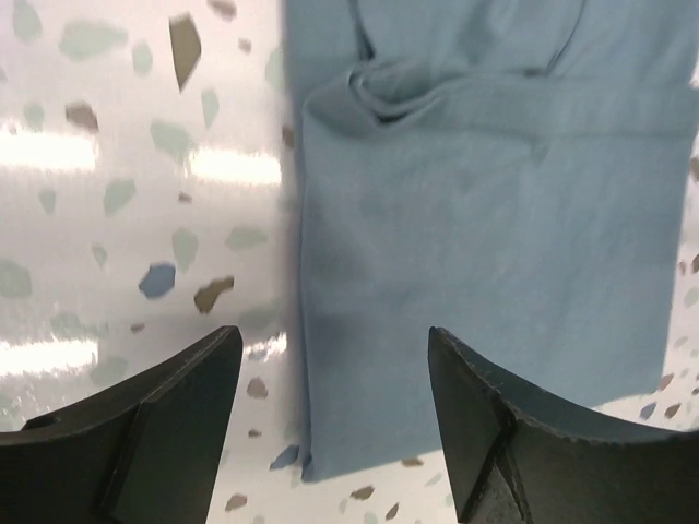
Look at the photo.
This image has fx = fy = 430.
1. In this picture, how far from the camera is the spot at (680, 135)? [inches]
10.3
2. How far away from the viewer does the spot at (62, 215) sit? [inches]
6.1
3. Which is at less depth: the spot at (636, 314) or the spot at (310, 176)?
spot at (310, 176)
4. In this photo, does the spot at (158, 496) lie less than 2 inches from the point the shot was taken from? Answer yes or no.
no
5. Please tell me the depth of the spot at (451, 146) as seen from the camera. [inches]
8.1
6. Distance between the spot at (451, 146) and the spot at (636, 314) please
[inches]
7.0
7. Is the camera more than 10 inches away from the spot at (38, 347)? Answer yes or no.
no
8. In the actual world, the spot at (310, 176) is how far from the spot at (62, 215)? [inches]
3.8
